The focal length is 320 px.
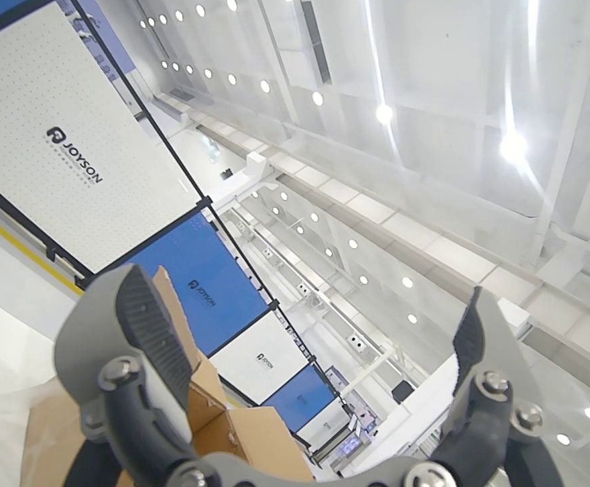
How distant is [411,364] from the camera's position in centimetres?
787.8

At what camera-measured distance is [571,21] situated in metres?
3.732

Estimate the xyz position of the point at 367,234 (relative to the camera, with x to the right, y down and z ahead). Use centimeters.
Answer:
(197.3, -24.1, 861.4)

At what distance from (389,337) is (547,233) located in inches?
171.22

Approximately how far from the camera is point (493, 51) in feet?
15.586

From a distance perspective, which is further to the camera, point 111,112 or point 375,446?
point 375,446

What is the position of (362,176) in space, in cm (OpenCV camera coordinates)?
(177.7, -175.9, 849.3)

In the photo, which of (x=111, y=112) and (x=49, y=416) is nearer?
(x=49, y=416)

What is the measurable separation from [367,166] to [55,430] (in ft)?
27.442

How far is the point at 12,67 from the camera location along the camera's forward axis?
5.809ft

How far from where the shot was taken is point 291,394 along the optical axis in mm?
4758

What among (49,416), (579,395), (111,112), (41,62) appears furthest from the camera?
(579,395)

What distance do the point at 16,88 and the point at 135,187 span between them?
2.701ft

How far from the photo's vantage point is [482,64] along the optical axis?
16.362ft

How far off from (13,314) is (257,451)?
1668mm

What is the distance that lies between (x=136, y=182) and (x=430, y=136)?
6.004 meters

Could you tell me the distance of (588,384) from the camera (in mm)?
5475

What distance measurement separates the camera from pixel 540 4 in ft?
12.764

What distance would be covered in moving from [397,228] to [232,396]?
572.0cm

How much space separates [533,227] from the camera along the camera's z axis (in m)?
5.892

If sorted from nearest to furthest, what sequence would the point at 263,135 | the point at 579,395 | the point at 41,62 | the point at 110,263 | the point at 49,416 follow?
the point at 49,416 < the point at 41,62 < the point at 110,263 < the point at 579,395 < the point at 263,135

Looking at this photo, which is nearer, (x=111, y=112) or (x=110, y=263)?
(x=111, y=112)

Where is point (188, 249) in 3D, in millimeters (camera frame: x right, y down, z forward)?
(-921, 56, 2815)
